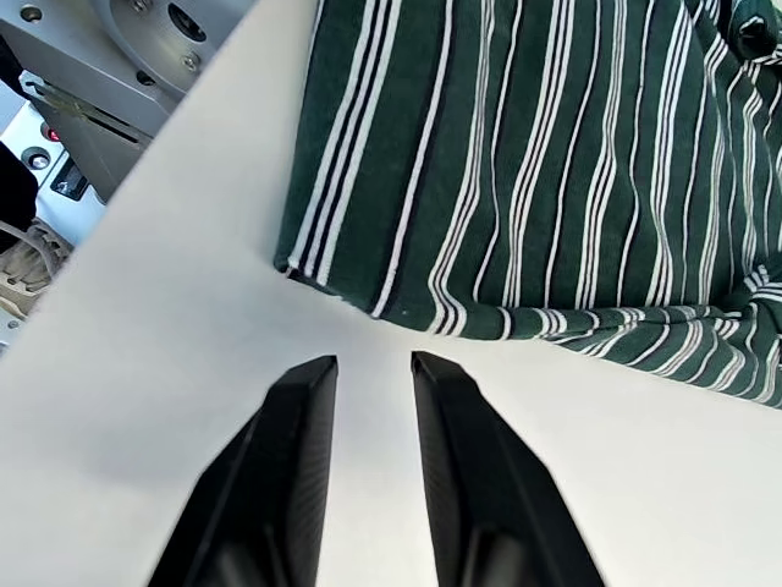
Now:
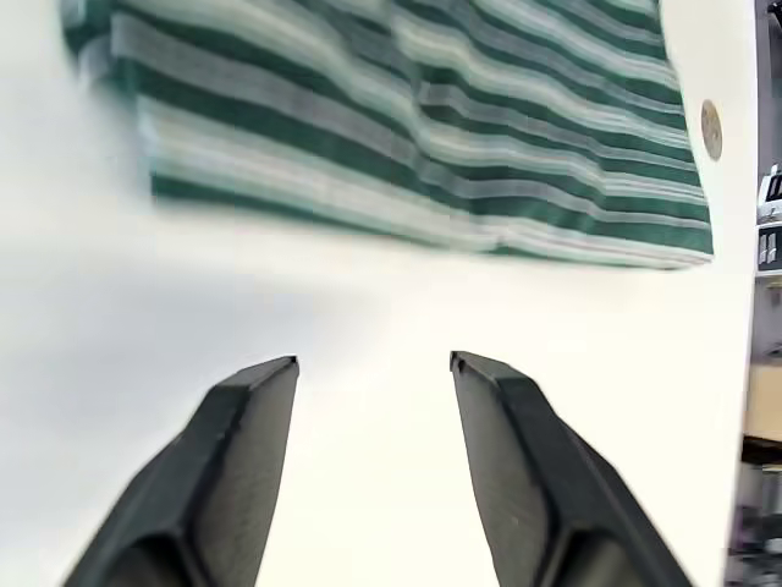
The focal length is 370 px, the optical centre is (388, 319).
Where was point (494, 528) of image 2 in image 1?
on the gripper
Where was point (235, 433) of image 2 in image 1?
on the gripper
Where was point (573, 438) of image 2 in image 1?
on the gripper
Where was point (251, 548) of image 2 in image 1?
on the gripper
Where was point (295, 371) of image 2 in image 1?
on the gripper
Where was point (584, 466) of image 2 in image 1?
on the gripper
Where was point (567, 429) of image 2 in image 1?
on the gripper
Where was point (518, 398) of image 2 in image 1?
on the gripper
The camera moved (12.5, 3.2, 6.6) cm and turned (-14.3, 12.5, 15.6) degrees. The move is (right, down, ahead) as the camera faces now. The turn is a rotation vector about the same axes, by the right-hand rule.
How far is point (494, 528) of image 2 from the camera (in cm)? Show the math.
In image 1: it moves with the camera, so can't triangulate
Depth ≈ 7.2 cm
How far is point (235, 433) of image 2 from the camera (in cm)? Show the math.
In image 1: it moves with the camera, so can't triangulate
Depth ≈ 6.4 cm
